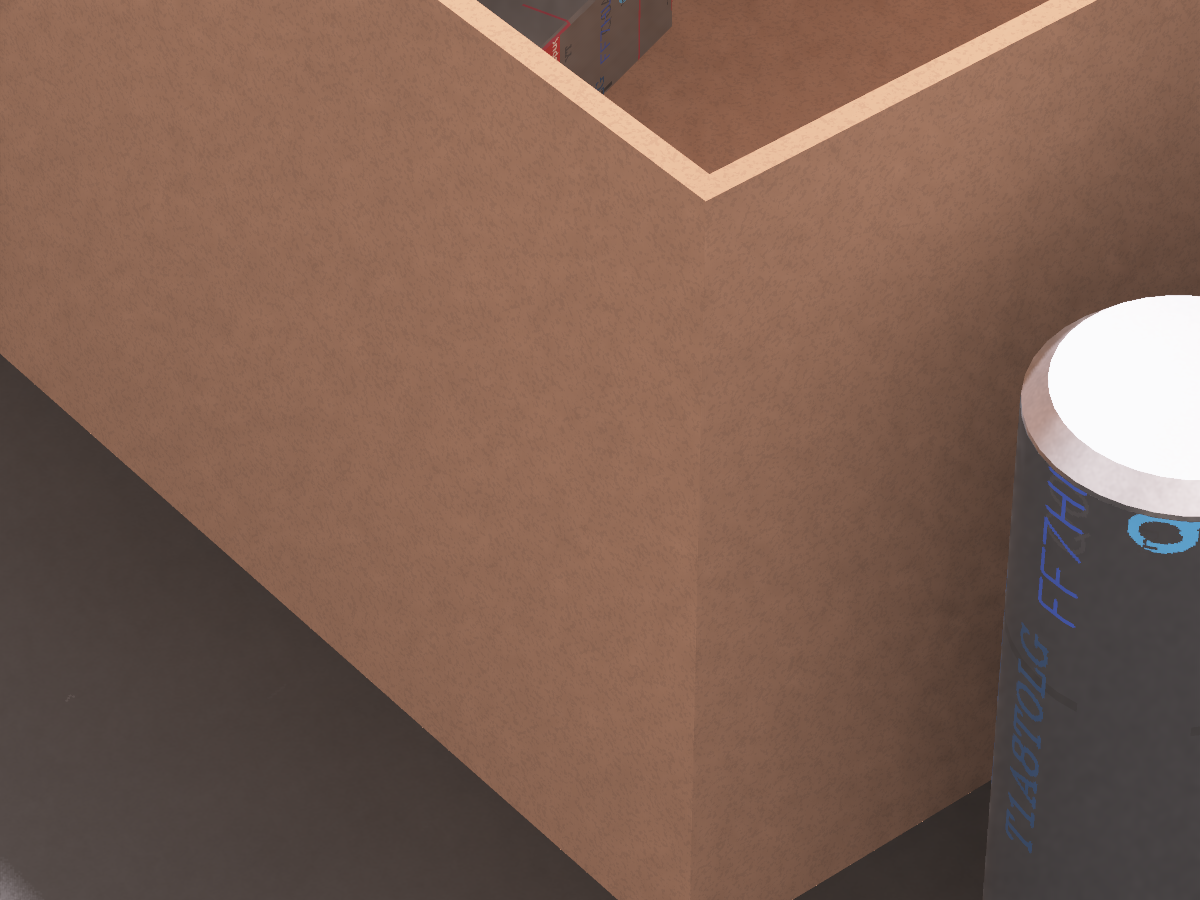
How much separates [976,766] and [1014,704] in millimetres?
86

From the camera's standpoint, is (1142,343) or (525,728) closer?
(1142,343)

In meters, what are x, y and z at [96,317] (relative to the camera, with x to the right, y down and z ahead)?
(-0.096, -0.025, 0.998)

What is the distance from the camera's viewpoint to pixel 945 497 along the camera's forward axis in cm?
89.3

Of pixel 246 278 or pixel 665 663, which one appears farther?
pixel 246 278

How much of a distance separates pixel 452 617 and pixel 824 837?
0.252 ft

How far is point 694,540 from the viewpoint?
2.800ft

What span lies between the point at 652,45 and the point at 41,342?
16.3cm

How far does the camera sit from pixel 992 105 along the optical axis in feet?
2.762

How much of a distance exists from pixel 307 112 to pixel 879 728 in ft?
0.482

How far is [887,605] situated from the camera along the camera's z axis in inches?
35.41

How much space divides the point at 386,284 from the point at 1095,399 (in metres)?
0.138

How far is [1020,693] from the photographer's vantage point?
858mm

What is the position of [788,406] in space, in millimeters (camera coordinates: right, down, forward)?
(30, -7, 849)

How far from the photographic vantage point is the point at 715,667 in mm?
875

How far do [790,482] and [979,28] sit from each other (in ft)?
0.915

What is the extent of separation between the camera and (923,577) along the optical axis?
90.2 centimetres

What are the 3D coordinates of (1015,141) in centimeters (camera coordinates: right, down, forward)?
(6.7, -5.0, 85.1)

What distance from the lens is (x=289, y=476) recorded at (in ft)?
3.155

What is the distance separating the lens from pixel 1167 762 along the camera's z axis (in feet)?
2.779
